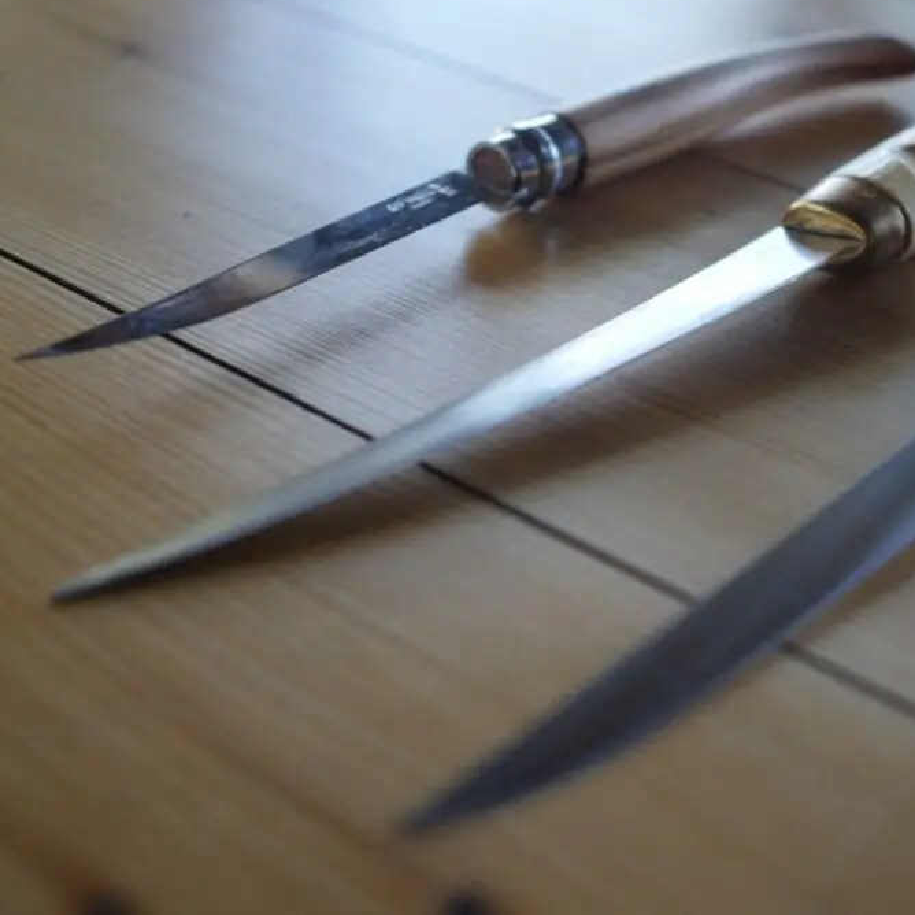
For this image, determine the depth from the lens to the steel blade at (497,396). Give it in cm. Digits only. 42.2
